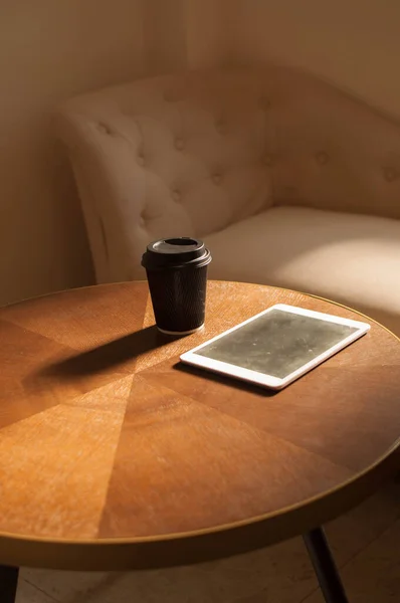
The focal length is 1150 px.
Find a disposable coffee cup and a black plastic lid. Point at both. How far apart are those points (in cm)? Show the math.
Disposable coffee cup: pixel (177, 283), depth: about 141.5 cm
Black plastic lid: pixel (175, 253), depth: about 140.6 cm
Gap across the image: about 3.7 cm
Depth gap = 141.5 - 140.6 = 0.9 cm
Straight-line distance = sqrt(gap across the image^2 + depth gap^2) = sqrt(3.7^2 + 0.9^2) = 3.8 cm
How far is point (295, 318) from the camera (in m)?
1.46
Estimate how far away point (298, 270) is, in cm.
187.2
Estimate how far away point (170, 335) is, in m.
1.45
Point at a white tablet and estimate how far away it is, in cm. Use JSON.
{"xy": [275, 346], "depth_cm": 138.1}
